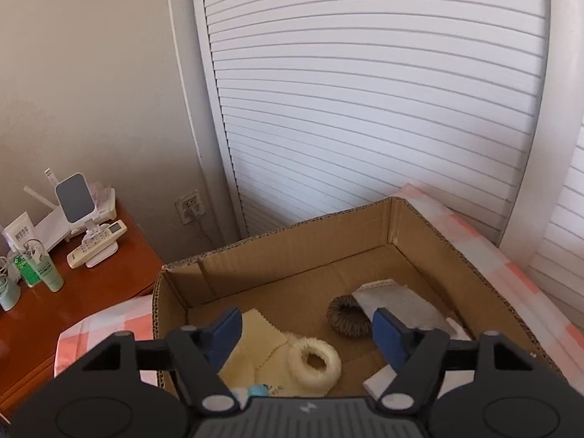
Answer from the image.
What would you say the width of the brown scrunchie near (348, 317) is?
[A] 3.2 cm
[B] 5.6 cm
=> A
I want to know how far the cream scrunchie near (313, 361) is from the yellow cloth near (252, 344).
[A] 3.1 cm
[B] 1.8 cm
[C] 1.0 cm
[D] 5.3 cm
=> D
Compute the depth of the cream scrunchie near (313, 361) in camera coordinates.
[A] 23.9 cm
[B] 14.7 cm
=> A
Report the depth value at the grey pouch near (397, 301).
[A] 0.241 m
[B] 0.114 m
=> A
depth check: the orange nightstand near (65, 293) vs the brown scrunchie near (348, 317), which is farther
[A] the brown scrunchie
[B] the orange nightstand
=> B
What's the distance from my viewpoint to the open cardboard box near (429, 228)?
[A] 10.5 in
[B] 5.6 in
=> A
